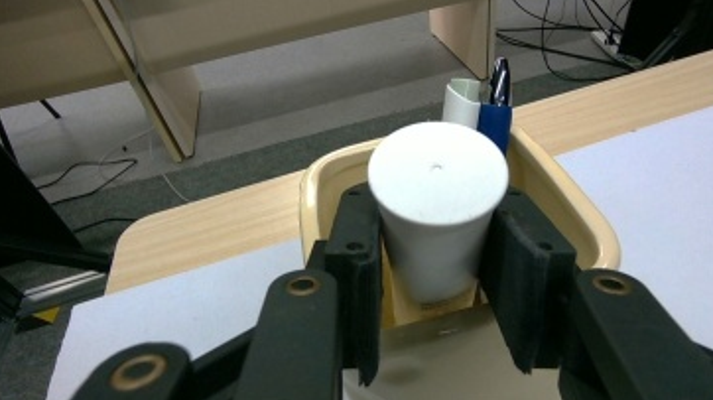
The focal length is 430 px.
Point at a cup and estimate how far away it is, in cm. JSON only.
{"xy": [438, 170], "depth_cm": 9.0}
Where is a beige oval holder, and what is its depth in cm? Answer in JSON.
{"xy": [450, 379], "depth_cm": 11.2}
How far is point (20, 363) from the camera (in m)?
1.071
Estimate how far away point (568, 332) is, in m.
0.073
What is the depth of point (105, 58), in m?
1.368
